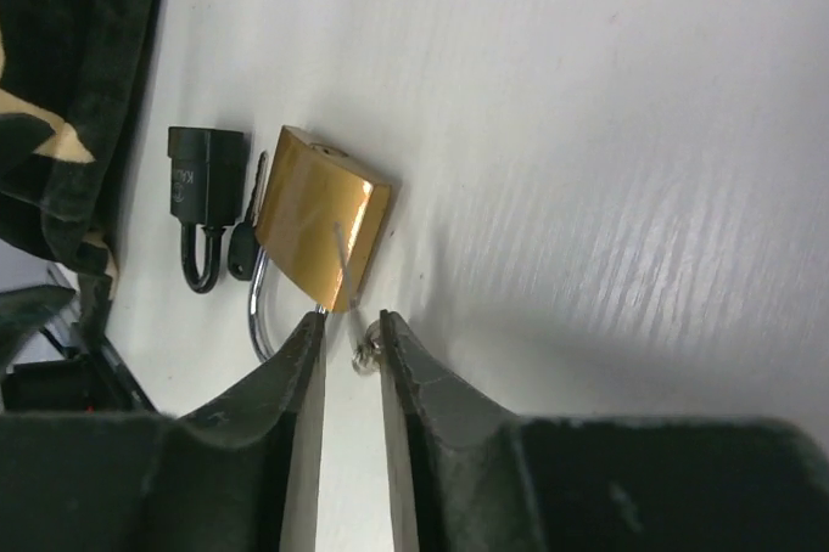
Input: If you want to line up with the brass padlock located at column 324, row 192, is it a left or a right move?
Output: left
Input: By how much should the gripper move forward to bring its tips level with the brass padlock located at column 324, row 192, in cm?
Output: 5.5
